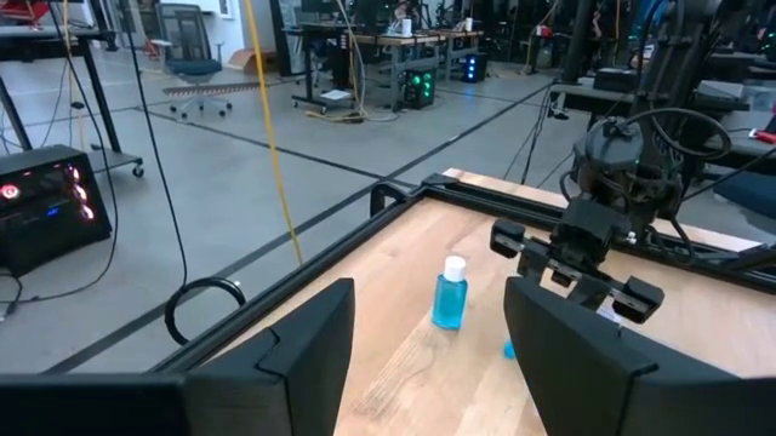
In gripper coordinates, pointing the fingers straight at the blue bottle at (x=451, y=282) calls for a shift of 0.056m to the right and 0.158m down.
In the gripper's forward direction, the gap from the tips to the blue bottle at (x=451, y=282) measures 0.291m.
